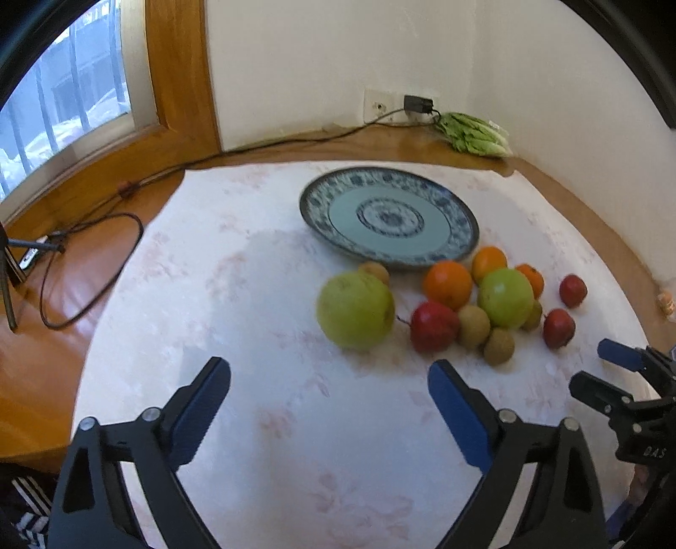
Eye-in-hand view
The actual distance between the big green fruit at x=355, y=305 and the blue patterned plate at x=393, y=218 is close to 143 mm.
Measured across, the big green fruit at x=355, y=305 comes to 43 mm.
